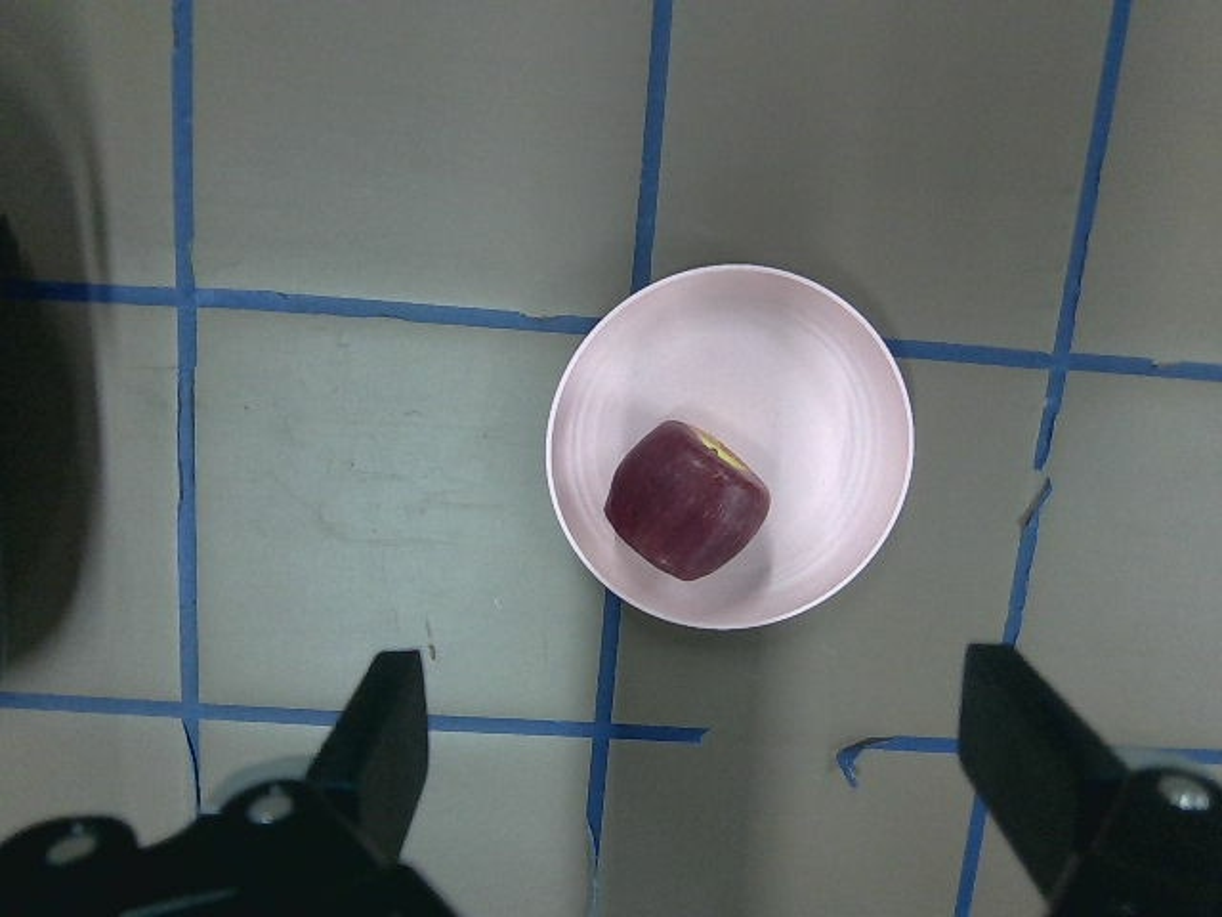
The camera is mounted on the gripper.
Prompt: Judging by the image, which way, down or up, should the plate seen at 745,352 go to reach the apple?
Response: down

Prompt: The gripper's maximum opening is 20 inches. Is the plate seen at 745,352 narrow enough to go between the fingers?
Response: yep

